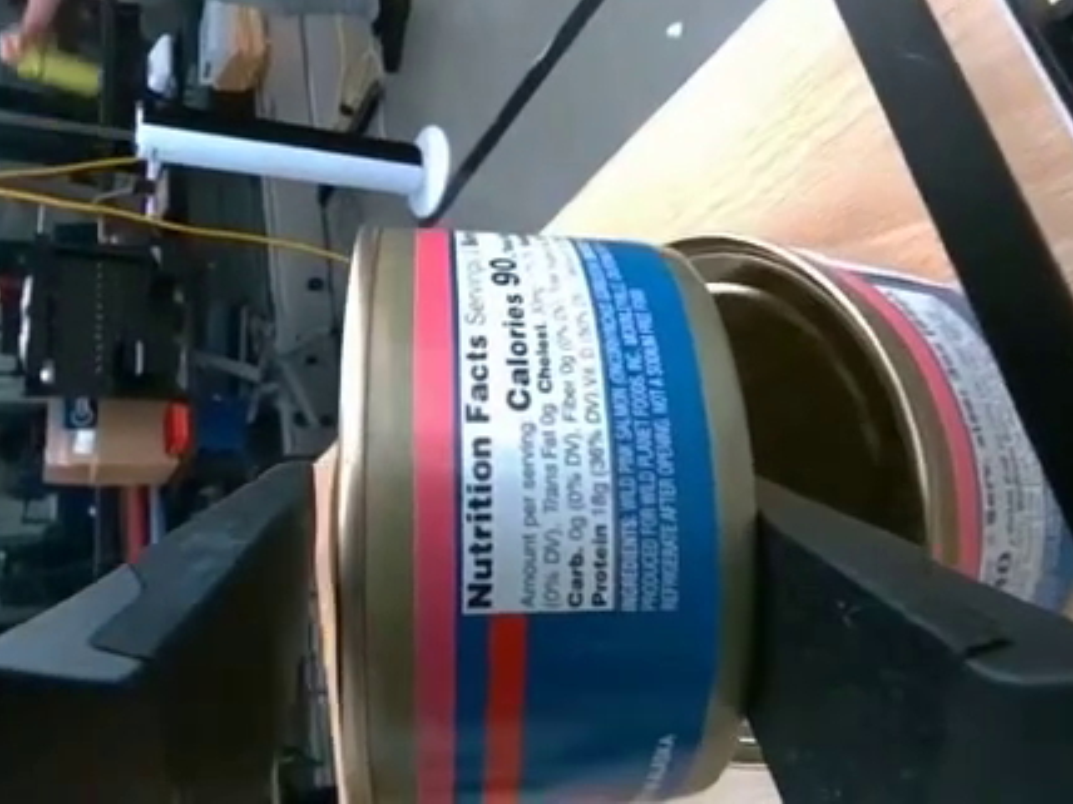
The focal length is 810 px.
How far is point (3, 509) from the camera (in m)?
3.245
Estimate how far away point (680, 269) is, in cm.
10.0
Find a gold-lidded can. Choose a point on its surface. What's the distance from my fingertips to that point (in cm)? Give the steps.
Where the fingertips would meet: pixel (512, 490), depth: about 10.9 cm
Gold-lidded can: pixel (545, 532), depth: about 8.2 cm
Ahead = object depth - fingertip depth = 8.2 - 10.9 = -2.7 cm
Right of the fingertips: about 0.1 cm
Down from the fingertips: about 0.0 cm
Straight-line distance = sqrt(ahead^2 + right^2 + down^2) = sqrt((-2.7)^2 + 0.1^2 + 0.0^2) = 2.7 cm
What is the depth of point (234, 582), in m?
0.072
